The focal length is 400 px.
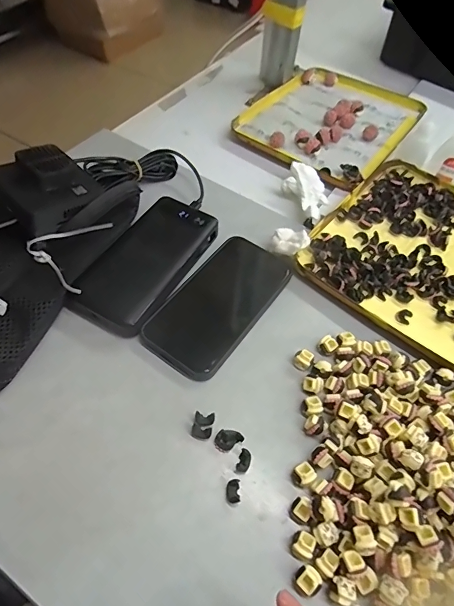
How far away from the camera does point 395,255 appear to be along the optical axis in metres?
0.43

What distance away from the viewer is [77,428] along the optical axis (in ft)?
1.04

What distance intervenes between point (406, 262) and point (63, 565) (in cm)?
40.0

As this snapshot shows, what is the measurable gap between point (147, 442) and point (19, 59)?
2402 mm

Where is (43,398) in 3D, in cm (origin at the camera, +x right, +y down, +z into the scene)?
(-14.9, 7.8, 32.4)

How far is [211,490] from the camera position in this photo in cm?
29.1

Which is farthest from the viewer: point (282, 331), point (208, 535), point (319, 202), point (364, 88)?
point (364, 88)

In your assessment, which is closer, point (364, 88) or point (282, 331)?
point (282, 331)

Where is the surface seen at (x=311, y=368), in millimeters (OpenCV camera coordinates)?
(73, 56, 345)

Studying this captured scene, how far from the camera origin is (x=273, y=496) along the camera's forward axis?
0.29 meters

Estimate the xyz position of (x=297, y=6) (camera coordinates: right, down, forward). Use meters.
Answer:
(0.094, -0.393, 0.528)

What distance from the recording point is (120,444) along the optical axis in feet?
1.02

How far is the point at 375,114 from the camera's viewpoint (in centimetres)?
59.1

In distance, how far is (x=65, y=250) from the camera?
1.228 ft

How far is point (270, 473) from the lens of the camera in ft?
0.99

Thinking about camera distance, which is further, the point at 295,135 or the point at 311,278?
the point at 295,135

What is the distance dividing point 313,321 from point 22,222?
278mm

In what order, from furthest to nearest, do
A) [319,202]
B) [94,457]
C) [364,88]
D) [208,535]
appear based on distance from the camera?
[364,88], [319,202], [94,457], [208,535]

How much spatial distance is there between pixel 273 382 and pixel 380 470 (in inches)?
4.07

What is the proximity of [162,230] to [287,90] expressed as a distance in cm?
36.7

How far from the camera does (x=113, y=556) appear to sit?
0.27 m

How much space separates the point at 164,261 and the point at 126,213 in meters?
0.06
